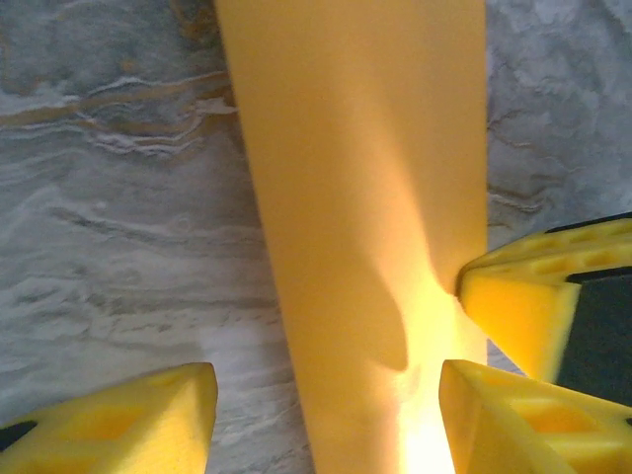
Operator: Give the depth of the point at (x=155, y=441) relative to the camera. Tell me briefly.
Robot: Depth: 63 mm.
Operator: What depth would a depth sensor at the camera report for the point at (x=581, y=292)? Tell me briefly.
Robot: I'd say 100 mm.
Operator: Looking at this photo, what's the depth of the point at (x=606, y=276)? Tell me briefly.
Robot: The depth is 100 mm.
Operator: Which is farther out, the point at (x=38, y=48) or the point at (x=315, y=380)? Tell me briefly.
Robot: The point at (x=315, y=380) is further.
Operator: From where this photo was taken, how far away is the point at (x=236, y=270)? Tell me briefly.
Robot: 98 mm from the camera.
